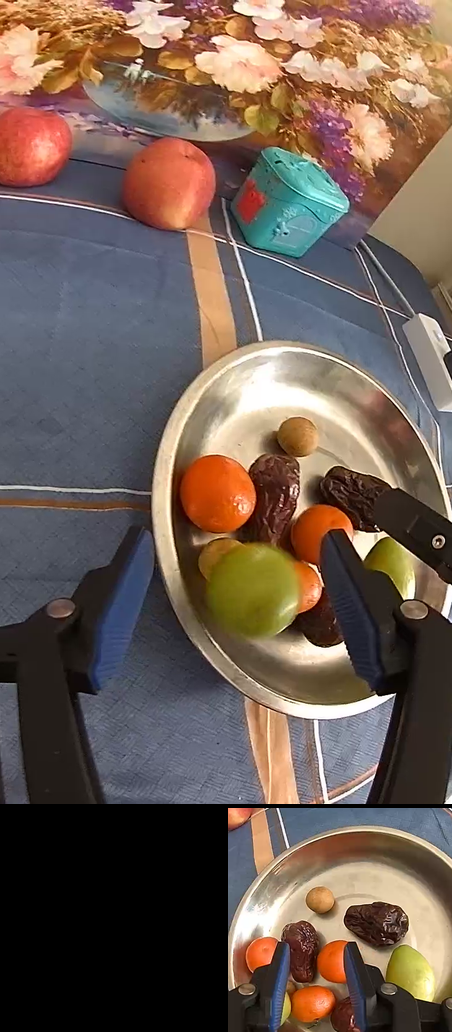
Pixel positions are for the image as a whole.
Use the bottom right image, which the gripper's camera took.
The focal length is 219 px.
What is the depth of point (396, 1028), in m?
0.053
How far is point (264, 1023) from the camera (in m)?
0.065
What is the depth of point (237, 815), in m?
0.303
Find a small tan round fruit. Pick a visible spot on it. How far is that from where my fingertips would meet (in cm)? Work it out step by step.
Where the fingertips would meet: at (315, 952), depth ≈ 12.9 cm
Small tan round fruit: at (320, 899), depth ≈ 20.6 cm
Ahead = object depth - fingertip depth = 20.6 - 12.9 = 7.7 cm
Right of the fingertips ≈ 0.5 cm
Down from the fingertips ≈ -2.9 cm
Straight-line distance = √(ahead² + right² + down²) = √(7.7² + 0.5² + (-2.9)²) = 8.2 cm
